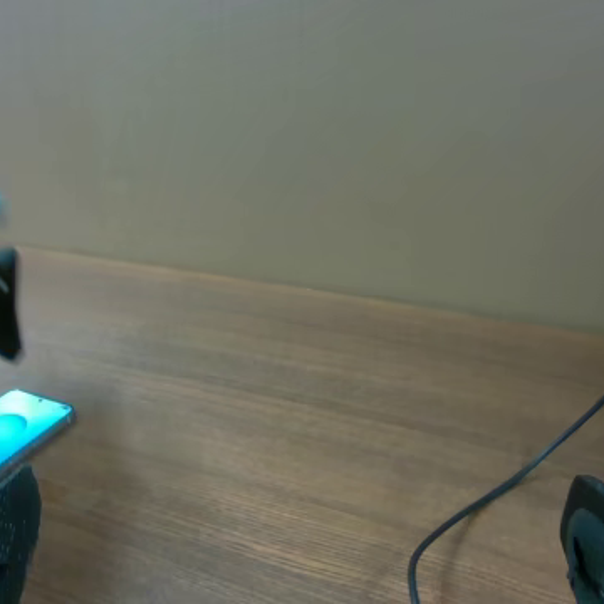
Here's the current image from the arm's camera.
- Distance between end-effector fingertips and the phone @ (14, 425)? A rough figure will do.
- About 37 cm from the phone @ (14, 425).
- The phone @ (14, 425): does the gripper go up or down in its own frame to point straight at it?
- It's down in the gripper's frame.
